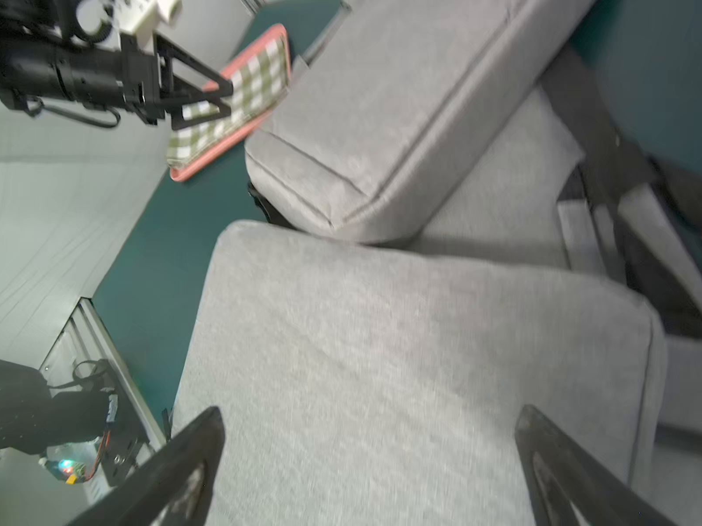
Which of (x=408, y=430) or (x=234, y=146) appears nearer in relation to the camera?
(x=408, y=430)

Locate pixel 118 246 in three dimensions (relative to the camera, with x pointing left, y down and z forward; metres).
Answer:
(0.512, -0.034, 0.663)

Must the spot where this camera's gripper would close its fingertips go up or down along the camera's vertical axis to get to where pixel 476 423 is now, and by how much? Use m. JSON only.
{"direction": "down", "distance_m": 0.031}

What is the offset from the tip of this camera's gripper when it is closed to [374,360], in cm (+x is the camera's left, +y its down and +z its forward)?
(-1.3, 1.0, 9.8)

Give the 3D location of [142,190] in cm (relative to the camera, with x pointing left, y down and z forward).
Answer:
(46.0, -15.0, 66.3)

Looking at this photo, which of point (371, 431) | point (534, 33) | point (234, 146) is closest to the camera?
point (371, 431)

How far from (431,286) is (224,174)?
0.467 metres

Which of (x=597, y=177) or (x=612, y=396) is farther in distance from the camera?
(x=597, y=177)

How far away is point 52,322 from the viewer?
622 millimetres

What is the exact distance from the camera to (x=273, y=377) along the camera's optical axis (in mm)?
240

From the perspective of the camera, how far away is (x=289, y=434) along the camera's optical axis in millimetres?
219

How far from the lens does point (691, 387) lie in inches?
6.20

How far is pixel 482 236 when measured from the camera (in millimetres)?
232

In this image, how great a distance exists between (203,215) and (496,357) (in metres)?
0.505

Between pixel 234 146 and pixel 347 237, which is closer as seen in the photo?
pixel 347 237

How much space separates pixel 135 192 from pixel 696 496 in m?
0.863

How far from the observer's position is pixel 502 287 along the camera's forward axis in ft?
0.564

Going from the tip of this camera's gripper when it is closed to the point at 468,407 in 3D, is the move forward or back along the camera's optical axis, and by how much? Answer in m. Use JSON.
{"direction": "forward", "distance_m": 0.067}

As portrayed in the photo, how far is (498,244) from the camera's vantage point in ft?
0.734

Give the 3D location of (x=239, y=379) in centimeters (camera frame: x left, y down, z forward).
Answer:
(9.8, 9.6, 26.5)

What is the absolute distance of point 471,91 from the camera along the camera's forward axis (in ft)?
0.687

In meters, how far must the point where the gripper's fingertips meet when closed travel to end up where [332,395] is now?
0.117

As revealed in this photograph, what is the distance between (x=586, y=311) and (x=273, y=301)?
0.216m

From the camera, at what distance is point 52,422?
1.213 feet

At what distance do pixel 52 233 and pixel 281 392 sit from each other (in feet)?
2.100

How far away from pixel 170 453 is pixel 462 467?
143 mm

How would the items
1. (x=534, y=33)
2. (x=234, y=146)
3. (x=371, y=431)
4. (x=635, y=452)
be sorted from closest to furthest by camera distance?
(x=635, y=452), (x=371, y=431), (x=534, y=33), (x=234, y=146)
